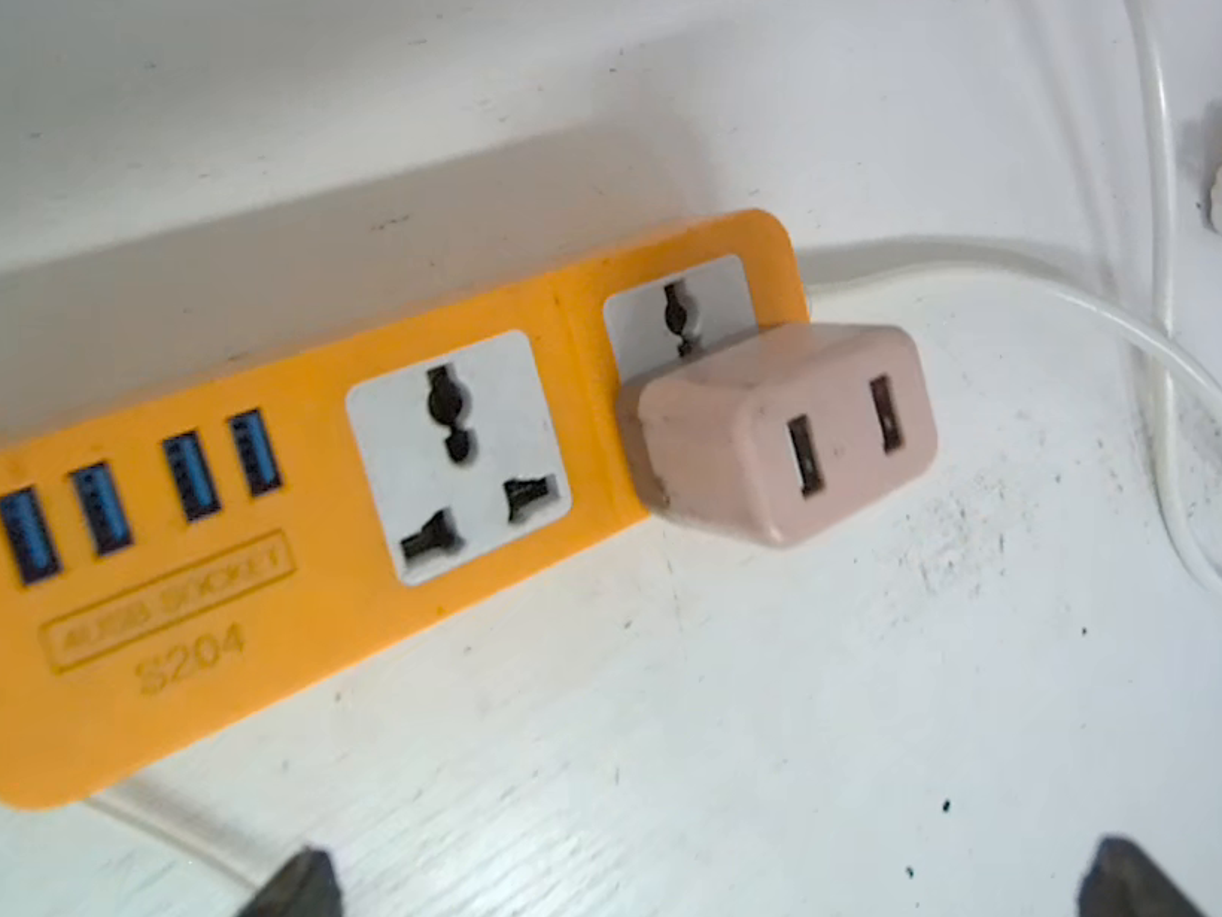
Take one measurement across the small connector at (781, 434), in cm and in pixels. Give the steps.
Physical size ≈ 5.3 cm
Edge pixels: (644, 487), (923, 381)
Apparent size = sqrt((923 - 644)^2 + (487 - 381)^2) = 298 px
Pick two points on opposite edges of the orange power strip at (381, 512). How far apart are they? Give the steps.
Physical size ≈ 4.8 cm
Edge pixels: (322, 346), (422, 627)
Apparent size = sqrt((422 - 322)^2 + (627 - 346)^2) = 298 px
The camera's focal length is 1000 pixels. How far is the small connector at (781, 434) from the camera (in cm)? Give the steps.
Depth = focal length * physical size / apparent size = 1000 * 5.3 / 298 = 17.8 cm
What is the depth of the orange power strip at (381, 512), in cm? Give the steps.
Depth = focal length * physical size / apparent size = 1000 * 4.8 / 298 = 16.1 cm
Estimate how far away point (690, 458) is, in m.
0.173
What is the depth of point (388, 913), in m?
0.198
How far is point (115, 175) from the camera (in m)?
0.176
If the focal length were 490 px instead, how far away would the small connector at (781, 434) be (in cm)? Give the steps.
Depth = focal length * physical size / apparent size = 490 * 5.3 / 298 = 8.7 cm
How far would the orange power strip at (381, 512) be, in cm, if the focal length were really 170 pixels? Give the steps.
Depth = focal length * physical size / apparent size = 170 * 4.8 / 298 = 2.7 cm
